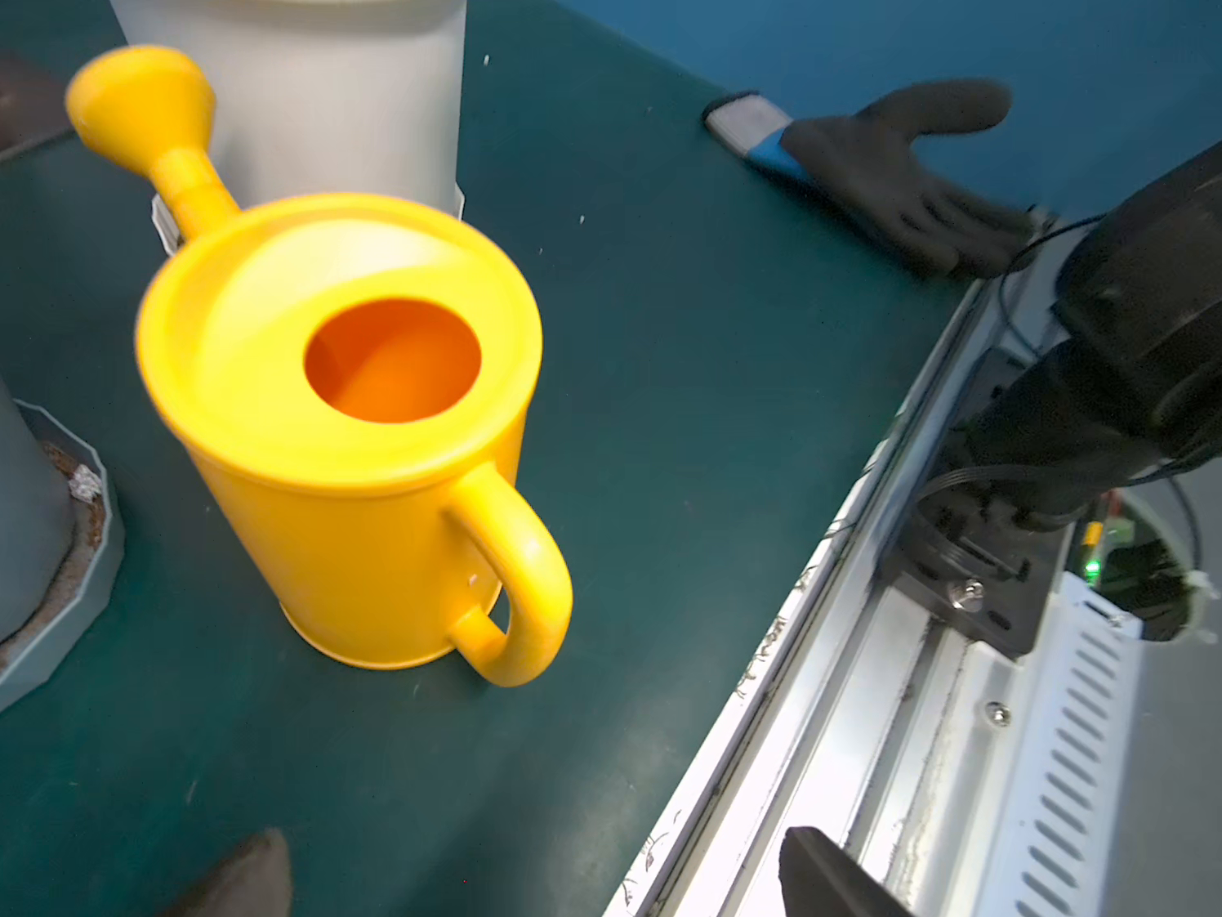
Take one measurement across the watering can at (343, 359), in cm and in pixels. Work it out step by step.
Actual size ≈ 8.6 cm
Edge pixels: (158, 411), (536, 306)
Apparent size = √((536 - 158)² + (411 - 306)²) = 392 px
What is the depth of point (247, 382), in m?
0.120
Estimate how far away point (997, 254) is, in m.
0.366
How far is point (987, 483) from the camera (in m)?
0.275
